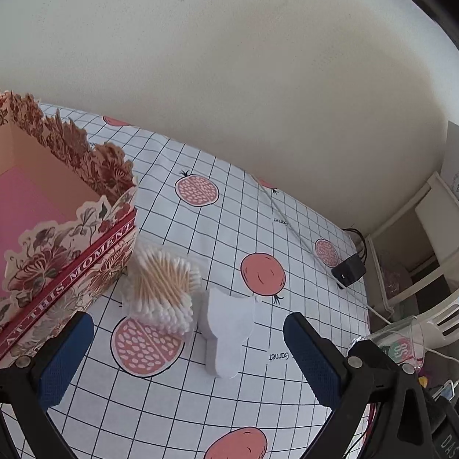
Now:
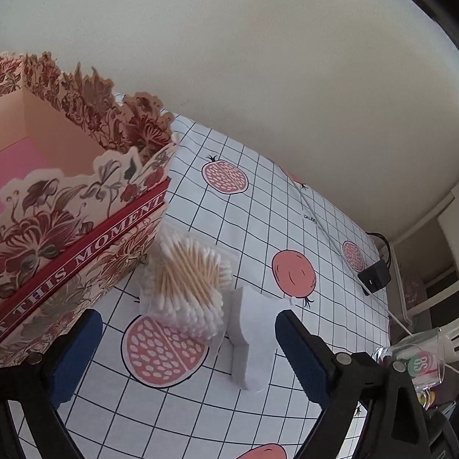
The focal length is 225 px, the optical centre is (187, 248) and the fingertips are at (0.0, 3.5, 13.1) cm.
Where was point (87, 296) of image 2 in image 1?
[80, 303]
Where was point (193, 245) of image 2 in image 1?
[165, 256]
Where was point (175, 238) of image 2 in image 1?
[149, 252]
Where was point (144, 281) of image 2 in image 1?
[125, 289]
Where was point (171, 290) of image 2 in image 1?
[147, 295]
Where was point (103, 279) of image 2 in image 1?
[92, 289]
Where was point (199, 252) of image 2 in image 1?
[170, 262]
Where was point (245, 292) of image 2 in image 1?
[211, 293]
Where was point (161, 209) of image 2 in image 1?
[133, 232]
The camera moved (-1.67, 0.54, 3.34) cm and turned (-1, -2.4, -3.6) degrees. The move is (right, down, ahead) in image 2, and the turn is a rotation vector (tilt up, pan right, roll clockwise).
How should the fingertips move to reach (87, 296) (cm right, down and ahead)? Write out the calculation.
In image 1: (80, 303)
Lens distortion: too large to triangulate
Depth ≈ 12.3 cm
Right of the camera ≈ -5.9 cm
Down from the camera ≈ 2.8 cm
Offset = (right, down, depth) − fingertips = (-5.9, 2.8, 12.3) − (0.0, 3.5, 13.1) = (-5.9, -0.7, -0.8) cm
Would the fingertips close on that exact spot? no
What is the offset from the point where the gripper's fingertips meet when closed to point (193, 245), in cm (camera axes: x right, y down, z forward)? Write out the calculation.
In image 1: (165, 256)
Lens distortion: small
Without the rotation = (165, 256) rotated by (1, 2.4, 3.6) degrees = (174, 251)
Shift in x = 174 − 193 = -19 px
Pixels from centre = 174 − 187 = -13 px
Depth = (focal length × move right − pixels from centre × move ahead) / shift = (225 × (-1.67) − (-13) × 3.34) / (-19) = (-375.75 − (-43.42)) / (-19) = -332.33 / (-19) = 17.5 cm
Right of the camera = (x − centre x) × depth / focal length = (193 − 187) × 17.5 / 225 = 0.5 cm
Down from the camera = (y − centre y) × depth / focal length = (245 − 248) × 17.5 / 225 = -0.2 cm
Offset = (right, down, depth) − fingertips = (0.5, -0.2, 17.5) − (0.0, 3.5, 13.1) = (0.5, -3.7, 4.4) cm
Would the fingertips close on that exact spot? no
